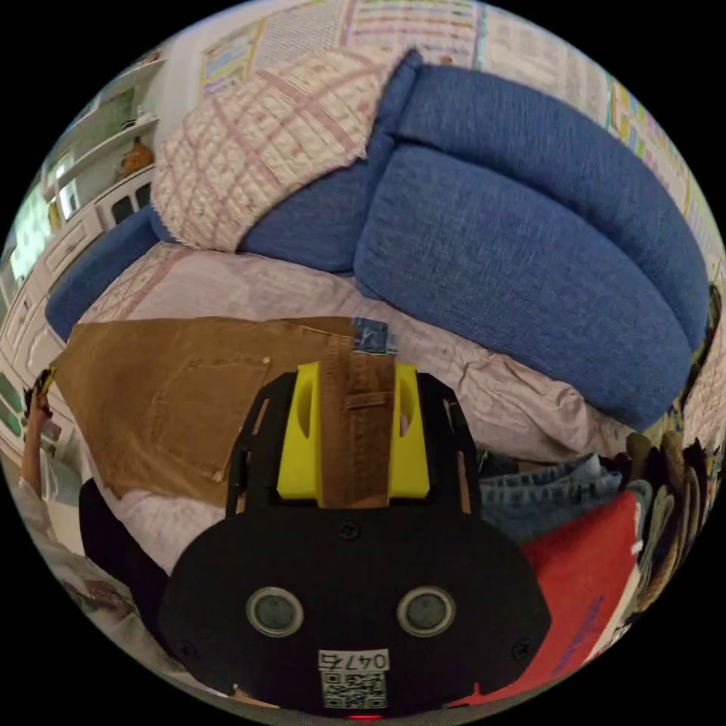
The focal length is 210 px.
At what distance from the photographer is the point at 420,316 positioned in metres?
0.70

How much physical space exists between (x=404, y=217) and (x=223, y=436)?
31.98 inches

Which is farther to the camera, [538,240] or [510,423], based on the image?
[510,423]

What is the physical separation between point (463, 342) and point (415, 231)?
408 millimetres

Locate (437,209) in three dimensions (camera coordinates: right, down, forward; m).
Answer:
(0.207, -0.462, 0.493)

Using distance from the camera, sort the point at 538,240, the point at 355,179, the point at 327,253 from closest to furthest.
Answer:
the point at 538,240 < the point at 355,179 < the point at 327,253

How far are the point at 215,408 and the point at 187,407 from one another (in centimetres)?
10.8

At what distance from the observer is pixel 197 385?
1.833 feet

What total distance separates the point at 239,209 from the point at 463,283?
3.128ft

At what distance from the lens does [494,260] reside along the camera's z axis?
1.620 feet

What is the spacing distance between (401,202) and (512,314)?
1.588 feet

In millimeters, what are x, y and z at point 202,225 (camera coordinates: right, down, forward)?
(-887, -785, 794)

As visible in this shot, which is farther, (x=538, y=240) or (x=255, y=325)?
(x=255, y=325)

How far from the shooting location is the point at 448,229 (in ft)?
1.66

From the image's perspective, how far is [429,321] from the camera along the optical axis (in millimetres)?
702

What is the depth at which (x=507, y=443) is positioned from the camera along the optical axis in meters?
0.57

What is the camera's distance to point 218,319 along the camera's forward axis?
0.70 meters

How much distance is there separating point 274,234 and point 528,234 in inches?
36.30

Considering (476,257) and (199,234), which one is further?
(199,234)

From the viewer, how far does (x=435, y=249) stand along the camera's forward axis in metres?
0.55

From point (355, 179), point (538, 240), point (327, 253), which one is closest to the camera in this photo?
point (538, 240)

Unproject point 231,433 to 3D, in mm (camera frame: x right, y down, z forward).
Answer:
(-349, 163, 479)

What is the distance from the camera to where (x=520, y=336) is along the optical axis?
1.897 ft
